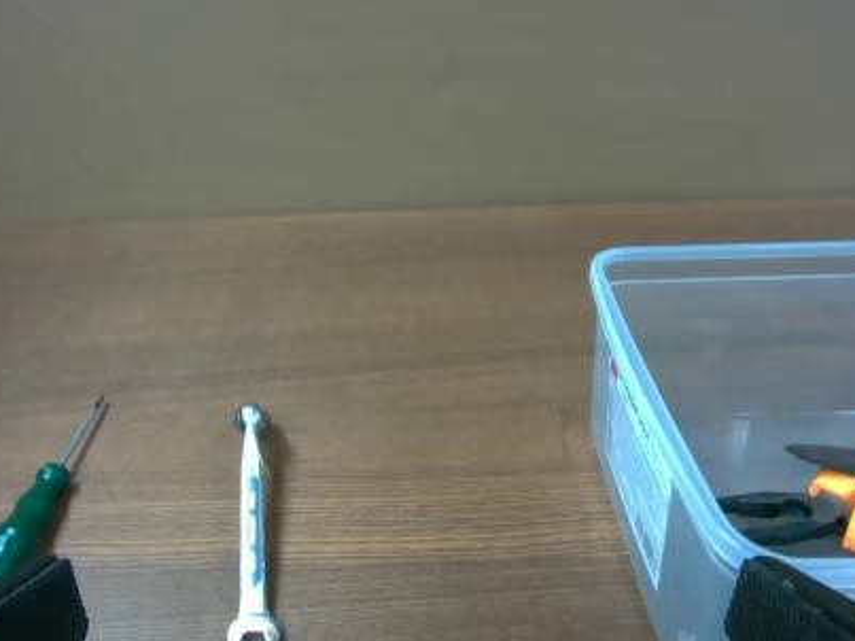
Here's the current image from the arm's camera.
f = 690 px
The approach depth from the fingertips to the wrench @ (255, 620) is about 4.9 inches.
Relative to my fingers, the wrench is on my left.
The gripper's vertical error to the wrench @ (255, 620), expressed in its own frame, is 5.7 inches down.
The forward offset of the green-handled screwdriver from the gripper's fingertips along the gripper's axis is 6.1 inches.
